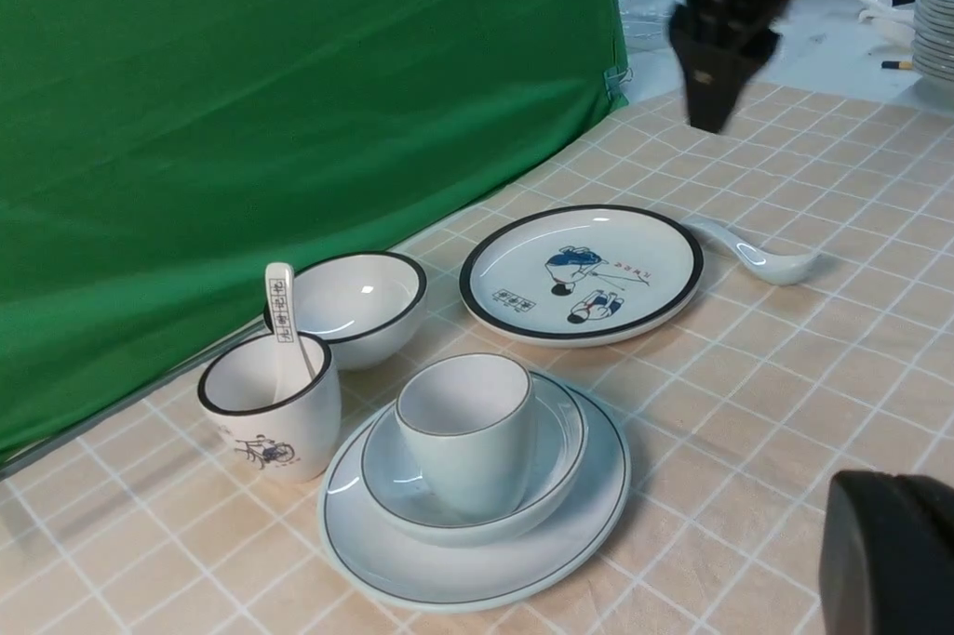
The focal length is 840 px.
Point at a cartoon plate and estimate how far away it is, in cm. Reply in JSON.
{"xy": [582, 275], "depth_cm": 67.1}
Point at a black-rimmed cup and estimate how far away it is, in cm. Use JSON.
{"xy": [279, 433], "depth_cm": 47.6}
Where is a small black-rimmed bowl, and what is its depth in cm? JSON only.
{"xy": [362, 289], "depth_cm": 62.8}
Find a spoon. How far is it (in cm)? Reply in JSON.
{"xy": [780, 271], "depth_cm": 63.9}
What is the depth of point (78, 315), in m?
0.578
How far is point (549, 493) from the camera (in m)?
0.431
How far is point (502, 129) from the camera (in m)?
0.811
